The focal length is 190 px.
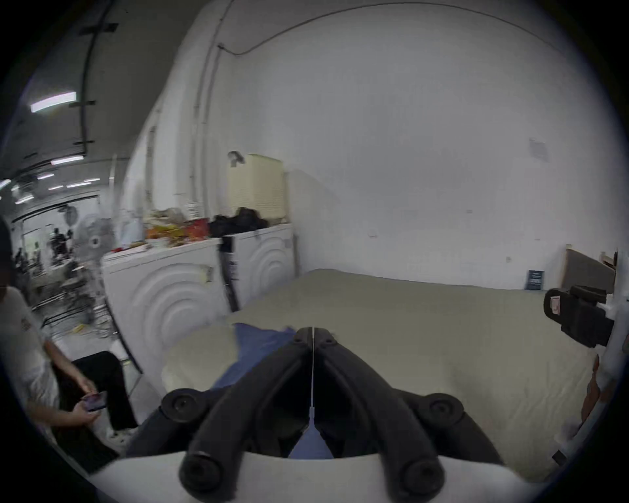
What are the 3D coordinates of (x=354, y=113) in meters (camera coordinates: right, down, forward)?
(0.282, -0.993, 1.068)

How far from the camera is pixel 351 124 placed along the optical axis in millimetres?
1105

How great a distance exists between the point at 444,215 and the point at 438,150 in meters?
0.418

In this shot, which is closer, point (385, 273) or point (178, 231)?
point (178, 231)

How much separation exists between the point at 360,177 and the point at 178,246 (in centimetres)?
113.7

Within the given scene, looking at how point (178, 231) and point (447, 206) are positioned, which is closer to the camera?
point (178, 231)

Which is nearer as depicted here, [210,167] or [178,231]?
[178,231]

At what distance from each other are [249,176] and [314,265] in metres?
0.835

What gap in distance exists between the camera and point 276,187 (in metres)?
1.289

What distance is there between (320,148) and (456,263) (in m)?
1.249

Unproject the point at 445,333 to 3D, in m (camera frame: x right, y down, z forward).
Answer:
(0.484, 0.302, 0.540)

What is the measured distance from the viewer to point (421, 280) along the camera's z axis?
3.643ft

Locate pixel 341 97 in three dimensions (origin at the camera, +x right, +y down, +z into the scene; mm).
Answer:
(199, -1167, 1072)

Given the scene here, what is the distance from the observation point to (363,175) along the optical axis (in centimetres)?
116.4

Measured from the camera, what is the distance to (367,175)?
1.150m

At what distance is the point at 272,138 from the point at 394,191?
3.738 ft

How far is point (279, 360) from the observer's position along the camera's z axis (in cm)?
7.6

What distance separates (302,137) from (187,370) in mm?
1592

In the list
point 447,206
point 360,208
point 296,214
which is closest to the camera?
point 447,206

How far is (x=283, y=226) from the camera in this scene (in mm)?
1270

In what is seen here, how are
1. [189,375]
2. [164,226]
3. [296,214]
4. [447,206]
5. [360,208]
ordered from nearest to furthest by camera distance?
1. [189,375]
2. [164,226]
3. [447,206]
4. [360,208]
5. [296,214]

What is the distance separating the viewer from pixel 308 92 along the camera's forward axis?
3.837 feet

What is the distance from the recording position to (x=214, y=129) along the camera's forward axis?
1.437m
